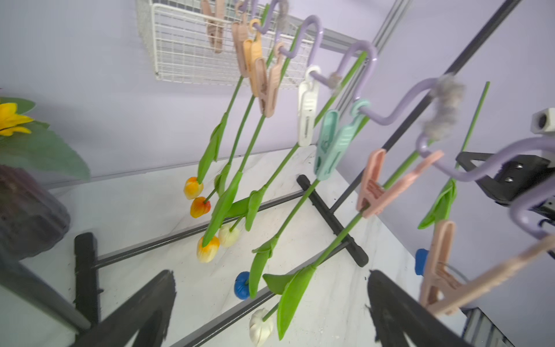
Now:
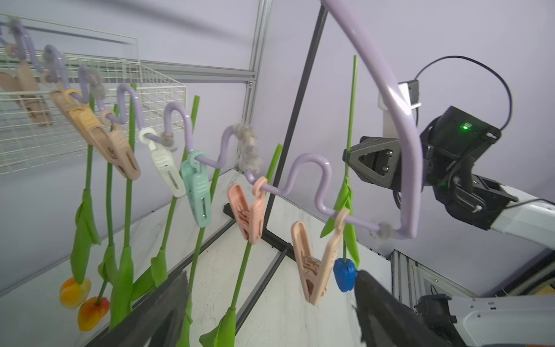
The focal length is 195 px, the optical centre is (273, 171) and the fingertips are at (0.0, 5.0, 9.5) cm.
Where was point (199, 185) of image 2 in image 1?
[345, 137]
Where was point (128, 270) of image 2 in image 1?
[233, 191]
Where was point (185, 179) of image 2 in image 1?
[324, 128]
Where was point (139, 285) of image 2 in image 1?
[235, 207]
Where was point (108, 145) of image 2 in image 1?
[262, 78]
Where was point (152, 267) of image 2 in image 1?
[251, 198]
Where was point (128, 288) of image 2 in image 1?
[228, 205]
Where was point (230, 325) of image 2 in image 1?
[305, 279]
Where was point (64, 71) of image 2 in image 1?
[255, 4]
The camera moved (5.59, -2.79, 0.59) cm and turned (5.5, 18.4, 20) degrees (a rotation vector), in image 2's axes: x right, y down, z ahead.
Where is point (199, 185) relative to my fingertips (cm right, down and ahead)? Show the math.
Match in image 1: (345, 137)
Lens distortion: small
Corrected for the turn = (345, 137) rotated by (-5.5, -18.4, -20) degrees = (268, 147)
Disparity in x = 268 - 199 = 69 px
Pixels from centre = 268 - 273 = -5 px
Depth = (focal length * move right - pixels from centre * move ahead) / disparity = (195 * 5.59 - (-5) * 0.59) / 69 = (1090.05 - (-2.95)) / 69 = 1093 / 69 = 15.8 cm
Right of the camera = (x - centre x) * depth / focal length = (199 - 273) * 15.8 / 195 = -6.0 cm
Down from the camera = (y - centre y) * depth / focal length = (185 - 171) * 15.8 / 195 = 1.1 cm
Offset = (right, down, depth) - fingertips = (-6.0, 1.1, 15.8) - (0.0, 5.0, 9.5) = (-6.0, -3.9, 6.3) cm
If I closed now, would that point be between the fingertips? no
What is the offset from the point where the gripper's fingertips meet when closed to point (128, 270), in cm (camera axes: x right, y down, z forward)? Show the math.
Match in image 1: (233, 191)
Lens distortion: small
Corrected for the turn = (233, 191) rotated by (-5.5, -18.4, -20) degrees = (175, 240)
Disparity in x = 175 - 128 = 47 px
Pixels from centre = 175 - 273 = -98 px
Depth = (focal length * move right - pixels from centre * move ahead) / disparity = (195 * 5.59 - (-98) * 0.59) / 47 = (1090.05 - (-57.82)) / 47 = 1147.87 / 47 = 24.4 cm
Right of the camera: about -18.1 cm
Down from the camera: about 11.7 cm
Offset = (right, down, depth) - fingertips = (-18.1, 11.7, 24.4) - (0.0, 5.0, 9.5) = (-18.1, 6.7, 14.9) cm
If I closed now, would that point be between the fingertips? no
